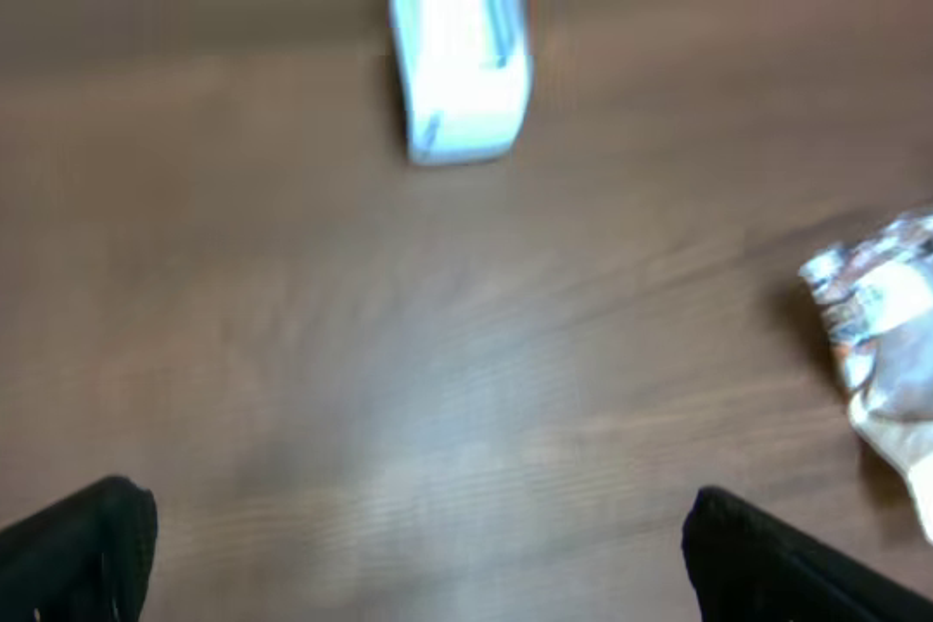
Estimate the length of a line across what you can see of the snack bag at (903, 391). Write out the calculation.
Real span ~ 21.0 cm
Edges: (877, 235), (928, 539)
Span in pixels = sqrt((928 - 877)**2 + (539 - 235)**2) = 308 px
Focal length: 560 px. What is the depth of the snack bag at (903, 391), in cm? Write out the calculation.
Distance = focal length * real span / span in pixels = 560 * 21.0 / 308 = 38.2 cm
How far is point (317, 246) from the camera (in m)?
0.433
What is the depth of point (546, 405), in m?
0.405
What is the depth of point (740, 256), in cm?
45.7
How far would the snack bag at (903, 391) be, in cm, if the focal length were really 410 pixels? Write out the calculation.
Distance = focal length * real span / span in pixels = 410 * 21.0 / 308 = 28.0 cm
